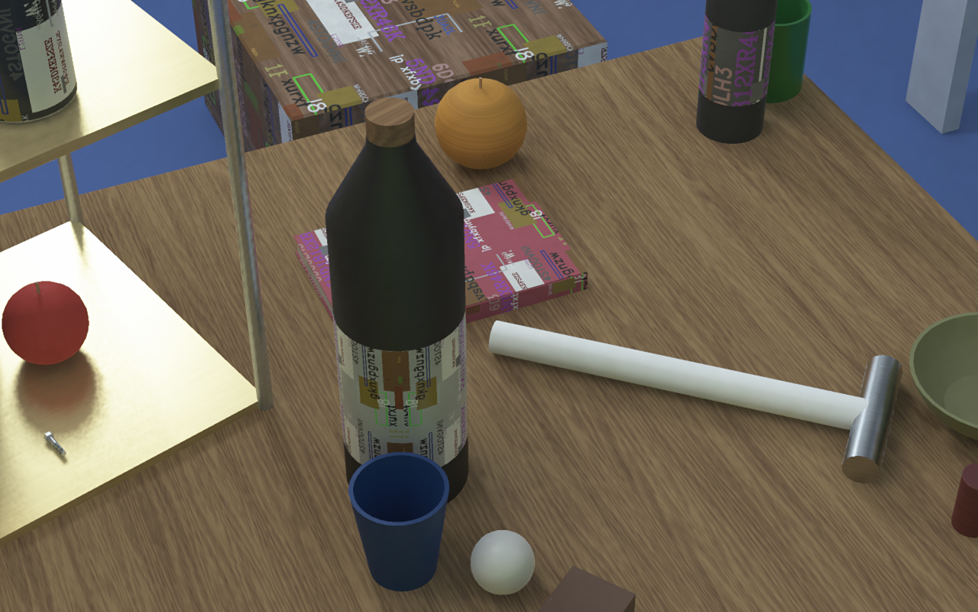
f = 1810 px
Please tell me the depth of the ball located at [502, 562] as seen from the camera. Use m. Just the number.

1.18

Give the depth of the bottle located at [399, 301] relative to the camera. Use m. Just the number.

1.14

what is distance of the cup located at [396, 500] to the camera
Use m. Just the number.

1.22

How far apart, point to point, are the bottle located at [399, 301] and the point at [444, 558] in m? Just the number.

0.20

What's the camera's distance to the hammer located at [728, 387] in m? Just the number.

1.33

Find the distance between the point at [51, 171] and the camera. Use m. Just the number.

3.06

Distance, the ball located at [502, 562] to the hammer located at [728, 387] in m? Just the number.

0.25

